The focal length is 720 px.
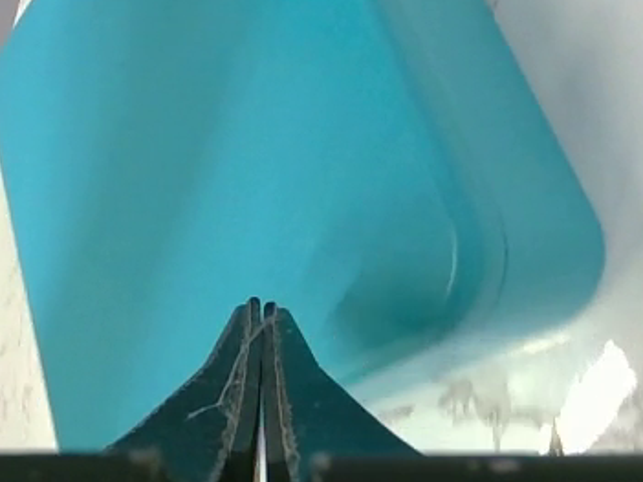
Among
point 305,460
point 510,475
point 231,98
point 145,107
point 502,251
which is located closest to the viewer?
point 510,475

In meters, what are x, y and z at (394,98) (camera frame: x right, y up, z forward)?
(0.015, 0.030, 0.149)

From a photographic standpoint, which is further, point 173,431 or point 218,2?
point 218,2

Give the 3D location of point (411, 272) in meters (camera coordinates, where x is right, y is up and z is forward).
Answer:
(0.018, -0.006, 0.148)

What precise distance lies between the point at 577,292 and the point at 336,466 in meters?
0.156

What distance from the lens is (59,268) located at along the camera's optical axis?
252mm

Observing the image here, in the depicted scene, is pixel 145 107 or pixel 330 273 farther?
pixel 145 107

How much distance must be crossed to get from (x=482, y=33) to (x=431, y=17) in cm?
2.8

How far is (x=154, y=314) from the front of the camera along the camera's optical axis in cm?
21.4

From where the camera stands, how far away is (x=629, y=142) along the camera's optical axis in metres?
0.183

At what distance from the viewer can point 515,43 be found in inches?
7.99

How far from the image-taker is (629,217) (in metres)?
0.183

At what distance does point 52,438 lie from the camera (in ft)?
1.259

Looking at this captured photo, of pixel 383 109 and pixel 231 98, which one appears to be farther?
pixel 231 98

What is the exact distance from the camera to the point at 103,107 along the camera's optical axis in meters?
0.233

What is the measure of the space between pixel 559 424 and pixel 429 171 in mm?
91

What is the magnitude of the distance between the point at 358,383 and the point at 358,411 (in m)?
0.073

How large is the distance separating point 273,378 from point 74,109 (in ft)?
0.575

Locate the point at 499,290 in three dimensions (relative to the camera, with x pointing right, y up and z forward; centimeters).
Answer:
(3.5, -1.0, 14.6)

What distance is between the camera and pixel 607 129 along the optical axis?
0.187 m

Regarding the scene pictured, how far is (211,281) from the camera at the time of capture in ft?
0.649

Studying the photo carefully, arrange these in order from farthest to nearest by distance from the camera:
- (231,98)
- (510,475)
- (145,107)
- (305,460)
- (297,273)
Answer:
(145,107) → (231,98) → (297,273) → (305,460) → (510,475)

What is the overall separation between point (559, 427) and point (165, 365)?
11.0cm
